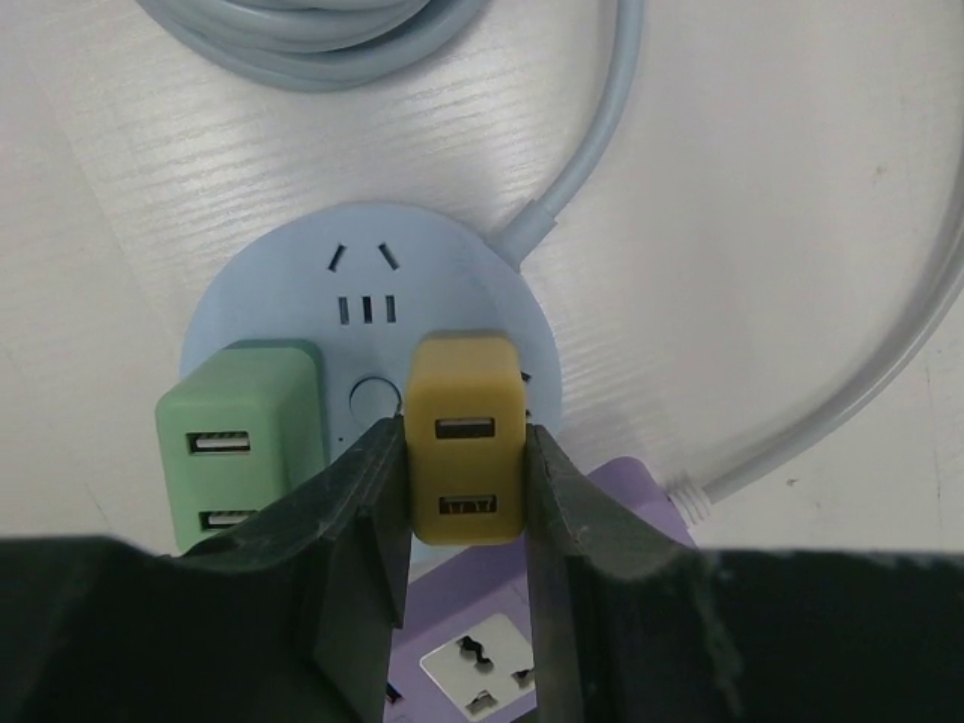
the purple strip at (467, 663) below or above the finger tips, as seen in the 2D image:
below
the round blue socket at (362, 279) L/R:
left
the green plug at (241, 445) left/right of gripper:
left
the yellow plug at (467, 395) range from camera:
13 cm
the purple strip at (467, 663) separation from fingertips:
8 cm
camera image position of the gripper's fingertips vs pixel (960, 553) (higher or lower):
higher
